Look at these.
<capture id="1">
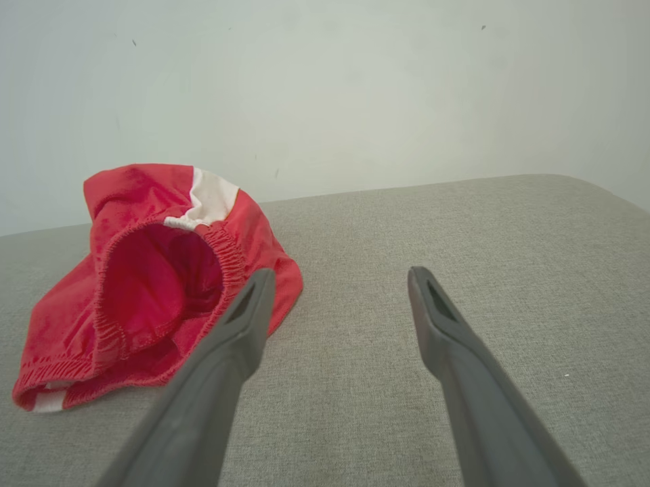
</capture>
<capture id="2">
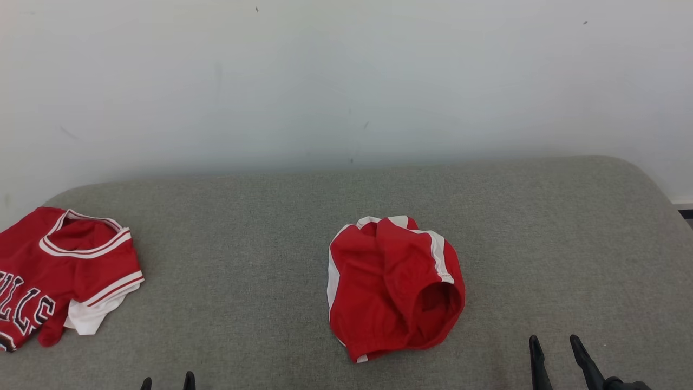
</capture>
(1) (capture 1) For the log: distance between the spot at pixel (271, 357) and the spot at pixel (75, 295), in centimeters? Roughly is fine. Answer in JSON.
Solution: {"result_cm": 15}
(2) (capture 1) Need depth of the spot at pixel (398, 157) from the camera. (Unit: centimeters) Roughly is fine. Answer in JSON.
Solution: {"result_cm": 66}
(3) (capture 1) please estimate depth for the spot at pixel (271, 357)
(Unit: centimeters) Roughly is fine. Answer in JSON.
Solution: {"result_cm": 23}
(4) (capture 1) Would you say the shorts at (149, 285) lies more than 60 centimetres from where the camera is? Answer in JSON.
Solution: {"result": false}
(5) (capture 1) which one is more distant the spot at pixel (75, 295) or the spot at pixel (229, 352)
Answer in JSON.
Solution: {"result": "spot at pixel (75, 295)"}
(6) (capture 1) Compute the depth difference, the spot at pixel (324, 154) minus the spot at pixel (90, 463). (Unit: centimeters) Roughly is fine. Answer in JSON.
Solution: {"result_cm": 47}
